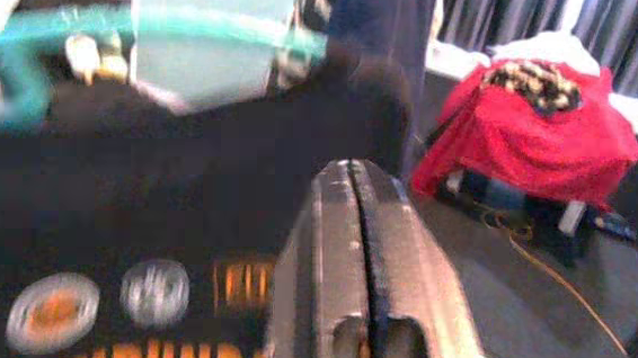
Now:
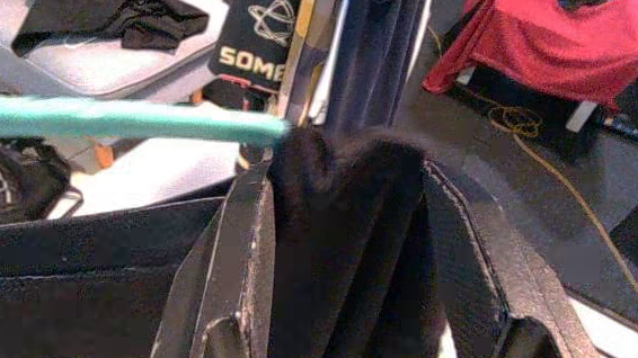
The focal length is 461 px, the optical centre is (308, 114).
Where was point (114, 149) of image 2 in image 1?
hidden
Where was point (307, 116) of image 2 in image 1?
hidden
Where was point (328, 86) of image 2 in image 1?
hidden
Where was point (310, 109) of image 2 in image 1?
hidden
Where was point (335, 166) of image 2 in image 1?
moved
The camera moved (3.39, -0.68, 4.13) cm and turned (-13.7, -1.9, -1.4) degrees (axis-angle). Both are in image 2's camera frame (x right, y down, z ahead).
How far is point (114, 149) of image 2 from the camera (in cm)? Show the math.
Match in image 1: hidden, so can't triangulate
Depth ≈ 120.1 cm
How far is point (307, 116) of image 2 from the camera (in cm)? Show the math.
Match in image 1: hidden, so can't triangulate
Depth ≈ 49.4 cm
